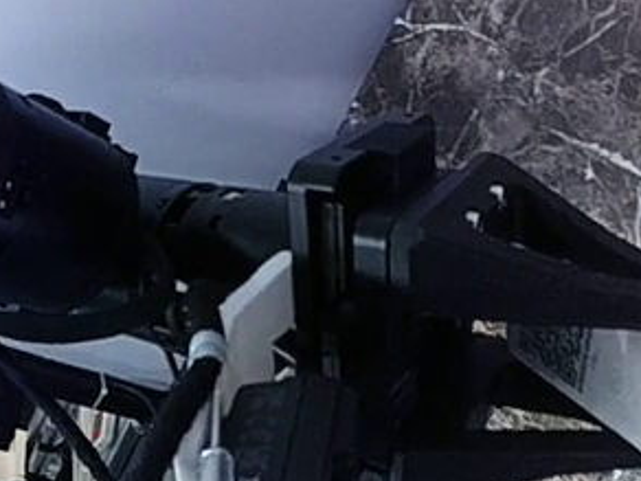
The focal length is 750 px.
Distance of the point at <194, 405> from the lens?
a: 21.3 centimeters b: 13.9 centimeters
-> b
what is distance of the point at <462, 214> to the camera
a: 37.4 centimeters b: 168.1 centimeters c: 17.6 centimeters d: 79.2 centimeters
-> c
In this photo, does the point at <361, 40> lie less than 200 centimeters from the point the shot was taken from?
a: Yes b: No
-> a
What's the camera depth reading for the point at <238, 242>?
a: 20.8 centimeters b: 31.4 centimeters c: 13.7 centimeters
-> a
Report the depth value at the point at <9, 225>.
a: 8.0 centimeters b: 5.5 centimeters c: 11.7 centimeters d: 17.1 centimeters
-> d
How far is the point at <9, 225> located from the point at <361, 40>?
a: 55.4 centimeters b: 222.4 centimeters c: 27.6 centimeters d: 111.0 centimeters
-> a
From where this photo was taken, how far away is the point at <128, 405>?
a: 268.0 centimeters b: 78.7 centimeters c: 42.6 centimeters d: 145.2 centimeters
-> b
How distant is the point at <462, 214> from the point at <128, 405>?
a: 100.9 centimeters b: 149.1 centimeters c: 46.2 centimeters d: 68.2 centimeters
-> d
